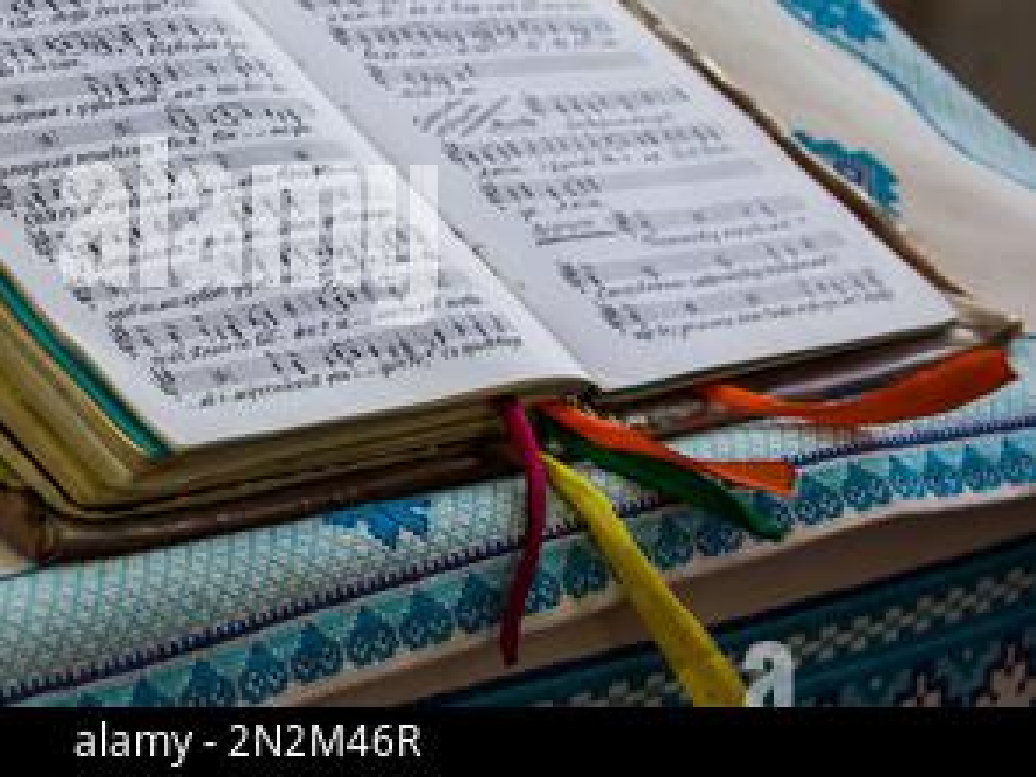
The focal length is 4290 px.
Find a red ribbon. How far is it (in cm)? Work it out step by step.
Location: (530, 530)
Edge pixels: (516, 663), (519, 404)
Apparent size = sqrt((519 - 516)^2 + (663 - 404)^2) = 259 px
True size ≈ 6.6 cm
Distance from the camera = focal length * true size / apparent size = 4290 * 6.6 / 259 = 109.3 cm
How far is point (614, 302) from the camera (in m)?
1.159
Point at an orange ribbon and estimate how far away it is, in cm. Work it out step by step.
Location: (817, 411)
Edge pixels: (540, 411), (1016, 376)
Apparent size = sqrt((1016 - 540)^2 + (411 - 376)^2) = 477 px
True size ≈ 13.0 cm
Distance from the camera = focal length * true size / apparent size = 4290 * 13.0 / 477 = 116.9 cm
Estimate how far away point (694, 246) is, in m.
1.199
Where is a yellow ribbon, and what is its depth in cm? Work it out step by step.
Location: (652, 596)
Edge pixels: (547, 456), (729, 705)
Apparent size = sqrt((729 - 547)^2 + (705 - 456)^2) = 308 px
True size ≈ 7.8 cm
Distance from the camera = focal length * true size / apparent size = 4290 * 7.8 / 308 = 108.6 cm
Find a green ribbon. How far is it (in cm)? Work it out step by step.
Location: (666, 481)
Edge pixels: (540, 425), (785, 533)
Apparent size = sqrt((785 - 540)^2 + (533 - 425)^2) = 268 px
True size ≈ 6.9 cm
Distance from the camera = focal length * true size / apparent size = 4290 * 6.9 / 268 = 110.5 cm
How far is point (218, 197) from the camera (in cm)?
109.6
